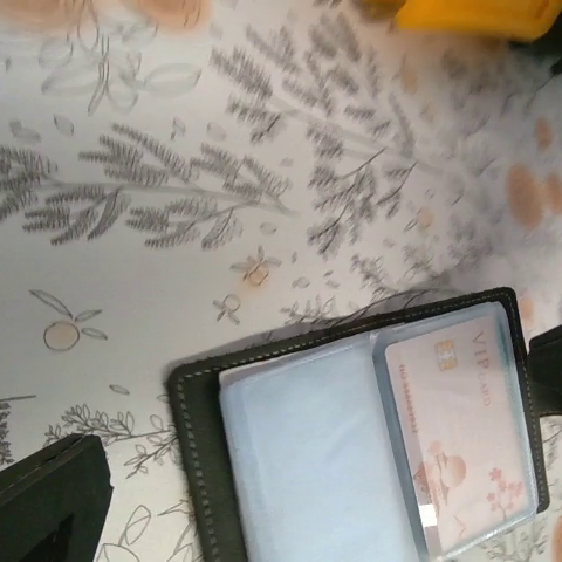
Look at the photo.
**Question:** Should the camera swing left or right to carry the pale credit card at x=449, y=371 away from the centre of the view?
**Answer:** left

**Question:** If someone blew on the pale credit card at x=449, y=371 from the side facing away from the middle of the photo, which way would it drift in the image, right or left?
**Answer:** left

